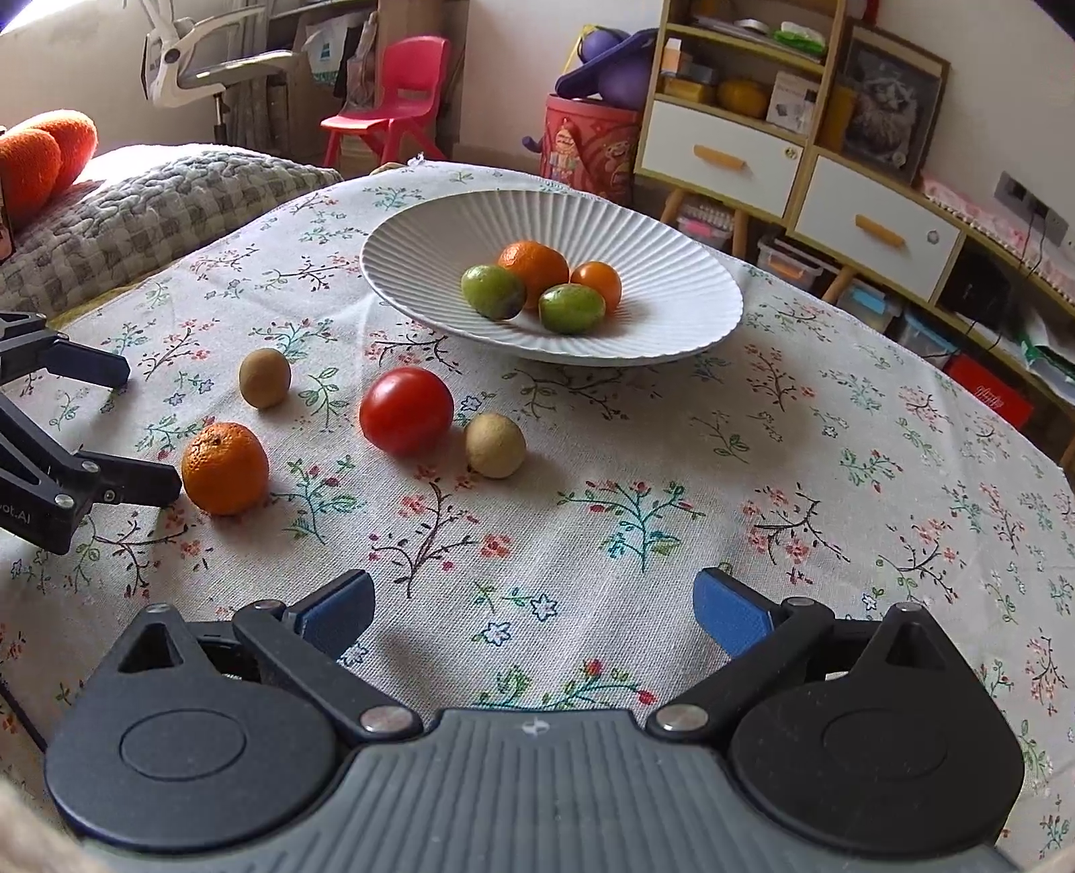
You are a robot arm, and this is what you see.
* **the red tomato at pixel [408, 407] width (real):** 3 cm
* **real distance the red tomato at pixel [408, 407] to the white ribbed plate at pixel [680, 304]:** 17 cm
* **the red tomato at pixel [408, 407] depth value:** 18 cm
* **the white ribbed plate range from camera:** 26 cm
